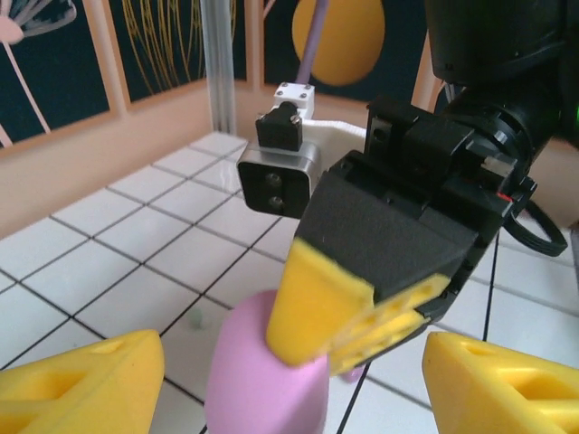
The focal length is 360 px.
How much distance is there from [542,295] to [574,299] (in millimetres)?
38

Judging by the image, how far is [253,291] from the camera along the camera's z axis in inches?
16.84

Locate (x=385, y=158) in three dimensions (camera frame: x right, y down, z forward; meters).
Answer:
(0.042, -0.026, 0.152)

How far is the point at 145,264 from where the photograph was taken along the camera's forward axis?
459 mm

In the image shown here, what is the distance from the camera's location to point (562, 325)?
1.320 feet

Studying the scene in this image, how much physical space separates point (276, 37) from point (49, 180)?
1.571 feet

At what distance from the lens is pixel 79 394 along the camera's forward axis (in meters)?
0.06

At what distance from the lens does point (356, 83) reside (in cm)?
66.9

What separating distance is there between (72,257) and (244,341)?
1.413 ft

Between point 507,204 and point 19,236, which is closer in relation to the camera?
point 507,204

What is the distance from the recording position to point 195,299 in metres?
0.41

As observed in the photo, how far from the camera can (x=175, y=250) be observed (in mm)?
482

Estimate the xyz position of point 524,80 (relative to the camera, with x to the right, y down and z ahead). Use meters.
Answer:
(0.120, -0.070, 0.180)

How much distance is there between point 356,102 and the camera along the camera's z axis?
0.69m

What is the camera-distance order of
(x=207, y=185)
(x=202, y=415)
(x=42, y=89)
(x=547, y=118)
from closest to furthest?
(x=547, y=118) → (x=202, y=415) → (x=42, y=89) → (x=207, y=185)

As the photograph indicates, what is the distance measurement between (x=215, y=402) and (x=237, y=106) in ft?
2.56

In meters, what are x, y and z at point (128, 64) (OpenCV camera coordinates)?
(-0.267, -0.260, 0.596)

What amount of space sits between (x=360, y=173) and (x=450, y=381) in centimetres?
9.6

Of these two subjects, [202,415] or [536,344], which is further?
[536,344]

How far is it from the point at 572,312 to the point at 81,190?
715mm

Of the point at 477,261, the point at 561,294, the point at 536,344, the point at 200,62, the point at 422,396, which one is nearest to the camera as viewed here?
the point at 477,261

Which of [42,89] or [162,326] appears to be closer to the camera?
[162,326]

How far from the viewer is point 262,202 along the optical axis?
21.0 centimetres
